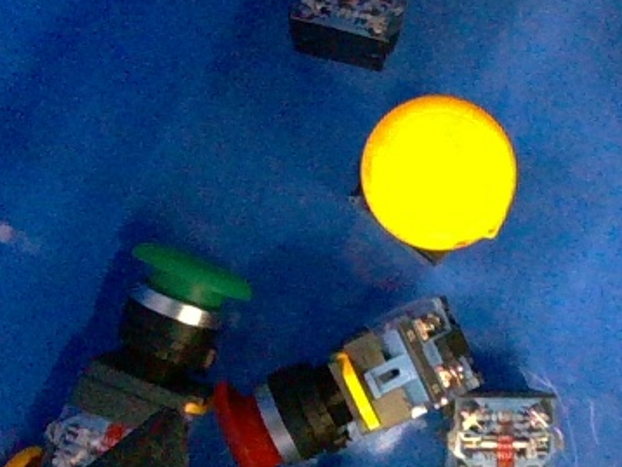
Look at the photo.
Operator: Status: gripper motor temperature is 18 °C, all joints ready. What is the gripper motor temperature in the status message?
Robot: 18 °C
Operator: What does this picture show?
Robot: Several push-button switches with colored mushroom-shaped heads and some small contact blocks lie on a blue surface.
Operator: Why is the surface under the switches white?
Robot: It isn't white; it's blue.
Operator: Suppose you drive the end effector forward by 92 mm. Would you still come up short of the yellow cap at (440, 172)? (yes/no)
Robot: no
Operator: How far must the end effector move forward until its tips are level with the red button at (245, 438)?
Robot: around 66 mm
